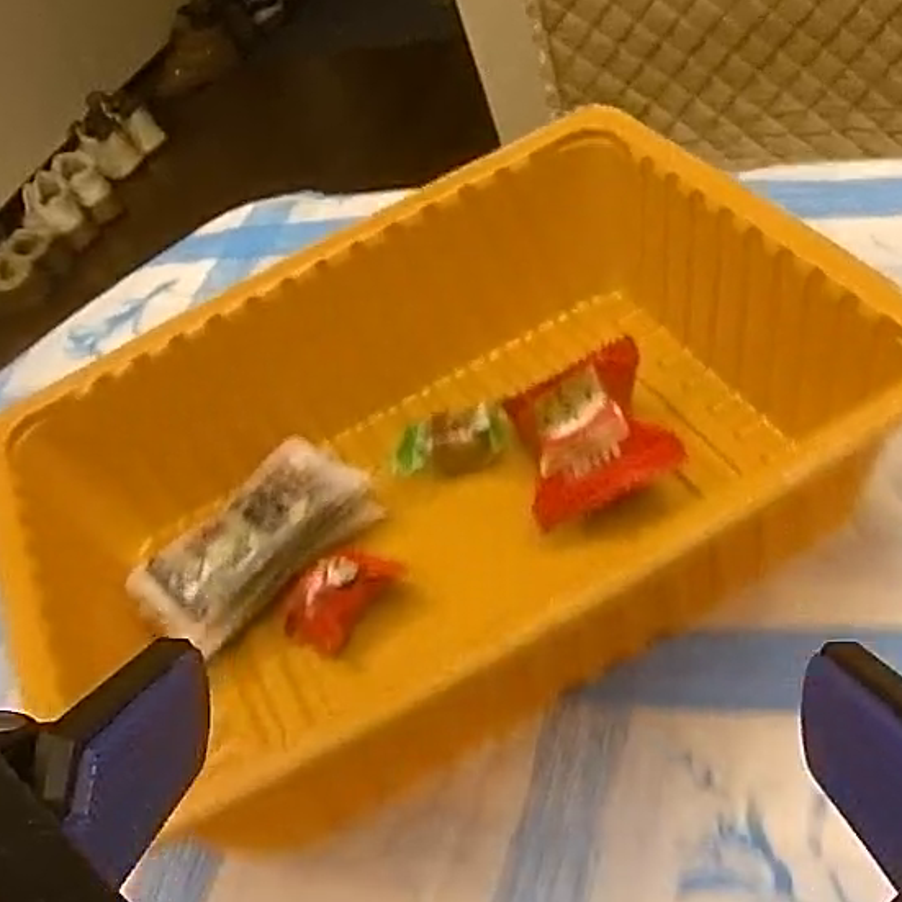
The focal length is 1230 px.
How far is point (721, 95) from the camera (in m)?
1.13
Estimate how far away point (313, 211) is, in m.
0.60
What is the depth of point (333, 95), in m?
2.56
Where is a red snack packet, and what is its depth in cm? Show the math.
Pixel: (331, 591)
Endpoints: (297, 639), (370, 553)
Size in the image = √((370 - 297)² + (639 - 553)²) = 113 px
True size ≈ 3.6 cm
Depth = focal length · true size / size in the image = 1230 · 3.6 / 113 = 39.2 cm
